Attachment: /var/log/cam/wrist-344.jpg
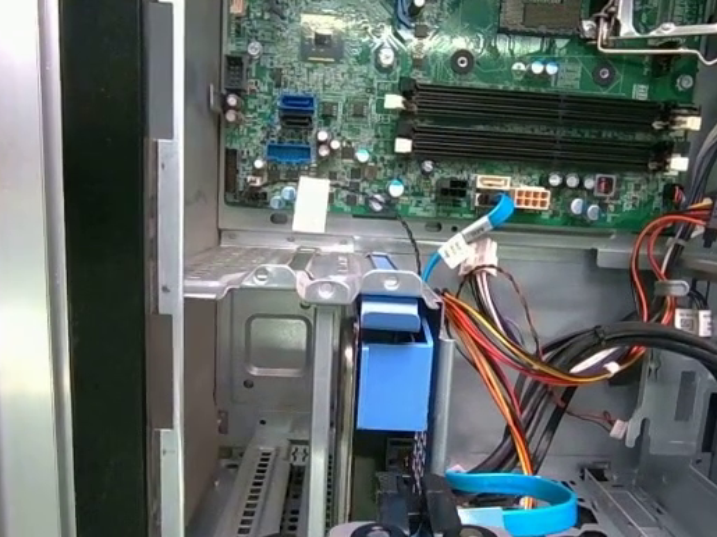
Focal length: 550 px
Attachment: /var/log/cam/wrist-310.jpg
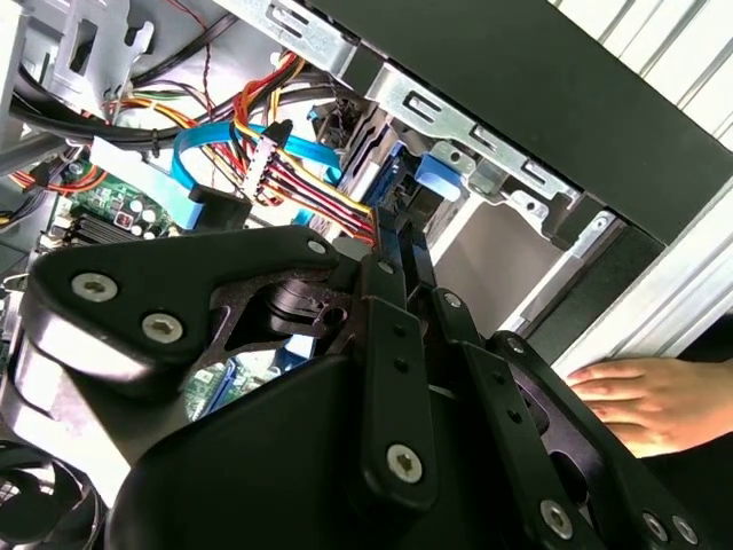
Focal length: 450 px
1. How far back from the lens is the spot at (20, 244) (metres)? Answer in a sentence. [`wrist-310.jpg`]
Relative to the camera, the spot at (20, 244) sits at a depth of 0.327m.
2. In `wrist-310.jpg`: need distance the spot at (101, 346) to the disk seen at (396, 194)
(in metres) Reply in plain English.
Straight-line distance, the spot at (101, 346) to the disk seen at (396, 194): 0.124m.
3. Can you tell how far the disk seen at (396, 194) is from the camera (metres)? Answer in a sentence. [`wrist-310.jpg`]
The disk seen at (396, 194) appears at a camera distance of 0.171m.
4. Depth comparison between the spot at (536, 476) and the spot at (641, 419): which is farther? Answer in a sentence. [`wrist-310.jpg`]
Of the spot at (536, 476) and the spot at (641, 419), the one with the larger depth is the spot at (641, 419).
